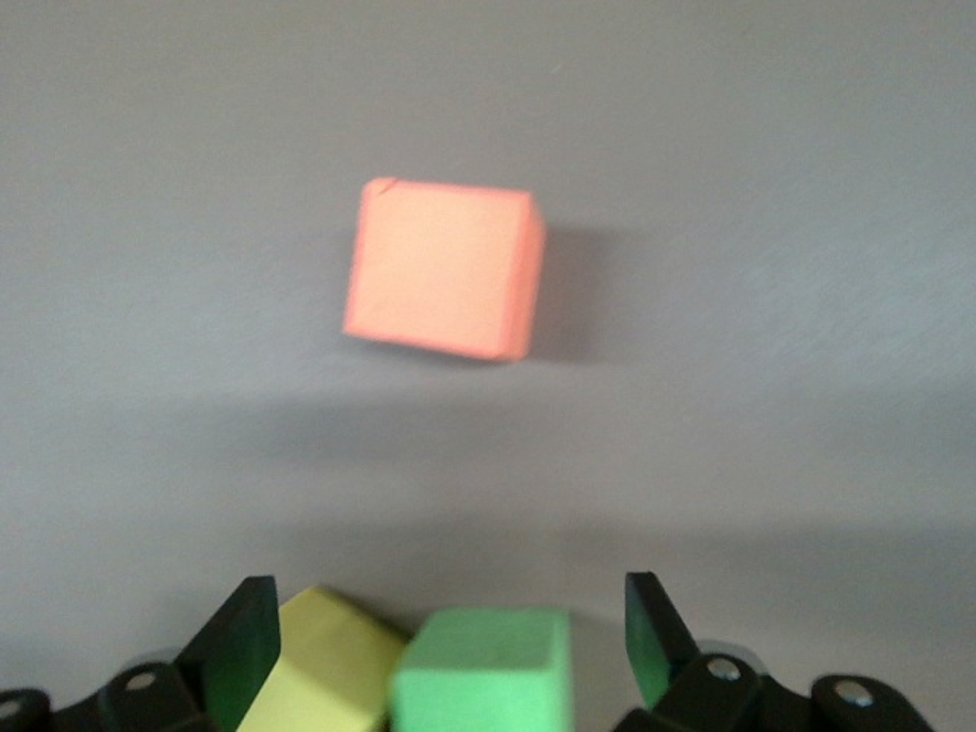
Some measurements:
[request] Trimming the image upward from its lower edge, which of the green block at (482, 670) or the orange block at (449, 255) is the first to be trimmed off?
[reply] the green block
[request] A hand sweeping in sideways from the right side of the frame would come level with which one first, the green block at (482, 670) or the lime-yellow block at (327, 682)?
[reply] the green block
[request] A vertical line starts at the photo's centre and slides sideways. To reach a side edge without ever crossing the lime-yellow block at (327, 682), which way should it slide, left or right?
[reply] right
